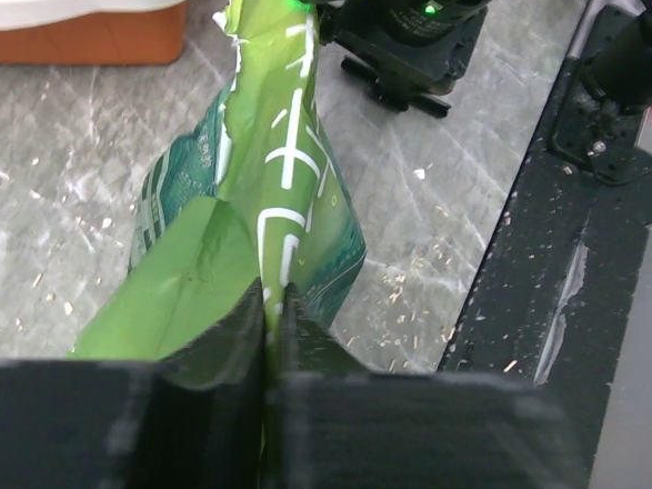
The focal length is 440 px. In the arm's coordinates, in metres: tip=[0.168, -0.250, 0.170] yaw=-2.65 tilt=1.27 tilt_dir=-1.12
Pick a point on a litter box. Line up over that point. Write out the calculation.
Litter box: pixel (11, 17)
Where the gripper would land: (277, 291)
Gap right in the image ≈ -0.151 m
Gap up in the image ≈ 0.166 m
Image right, in the arm's axes = (cos(yaw), sin(yaw)) = (cos(-2.65), sin(-2.65)) = (-0.882, -0.472)
Image up, in the arm's axes = (-sin(yaw), cos(yaw)) = (0.472, -0.882)
Move = gap right × image right + gap up × image up = -0.151 × (-0.882, -0.472) + 0.166 × (0.472, -0.882) = (0.212, -0.075) m
Goal = tip + move = (0.168, -0.250) + (0.212, -0.075) = (0.380, -0.325) m
Distance to move = √(0.212² + (-0.075)²) = 0.225 m
Lined up already (within 0.02 m)? 0.225 ≥ 0.02, so no
